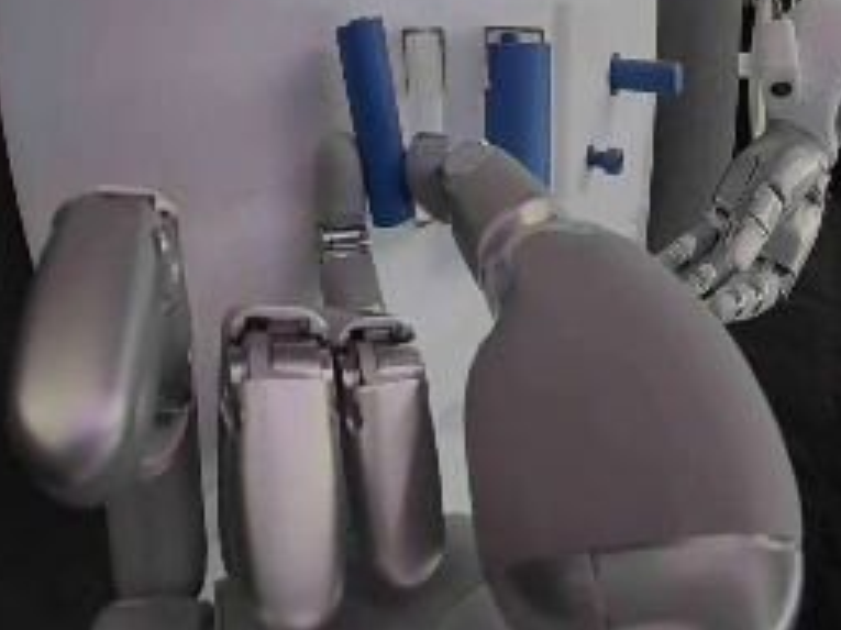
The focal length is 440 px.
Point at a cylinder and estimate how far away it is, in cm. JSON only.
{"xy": [516, 90], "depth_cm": 15.6}
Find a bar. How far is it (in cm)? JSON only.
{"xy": [371, 123], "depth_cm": 12.8}
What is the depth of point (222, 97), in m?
0.111
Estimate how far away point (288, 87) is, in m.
0.125
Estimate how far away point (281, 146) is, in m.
0.127
